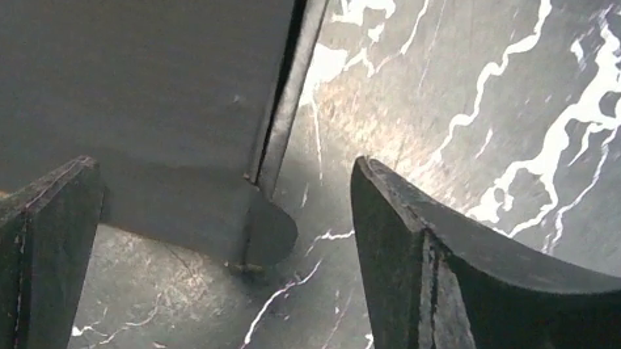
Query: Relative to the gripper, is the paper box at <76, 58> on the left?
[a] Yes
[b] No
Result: [a]
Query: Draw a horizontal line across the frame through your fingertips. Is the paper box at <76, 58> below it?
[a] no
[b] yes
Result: [a]
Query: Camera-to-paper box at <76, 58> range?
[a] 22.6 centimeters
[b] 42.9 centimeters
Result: [a]
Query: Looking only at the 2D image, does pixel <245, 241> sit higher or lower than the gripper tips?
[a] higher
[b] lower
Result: [b]
